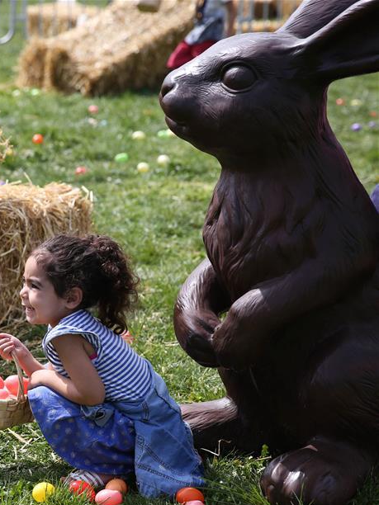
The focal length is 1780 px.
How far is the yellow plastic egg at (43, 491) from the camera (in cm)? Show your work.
Endpoints: (31, 491), (55, 491)
Real size: about 8.5 cm
Size in pixels = 55 - 31 = 24 px
Depth = focal length * real size / size in pixels = 1780 * 8.5 / 24 = 630.4 cm
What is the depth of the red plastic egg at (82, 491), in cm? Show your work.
Endpoints: (68, 484), (95, 495)
Real size: about 10.4 cm
Size in pixels = sqrt((95 - 68)^2 + (495 - 484)^2) = 29 px
Depth = focal length * real size / size in pixels = 1780 * 10.4 / 29 = 638.3 cm
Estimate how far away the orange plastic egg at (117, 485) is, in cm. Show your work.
Endpoints: (106, 483), (127, 490)
Real size: about 8.1 cm
Size in pixels = sqrt((127 - 106)^2 + (490 - 483)^2) = 22 px
Depth = focal length * real size / size in pixels = 1780 * 8.1 / 22 = 655.4 cm
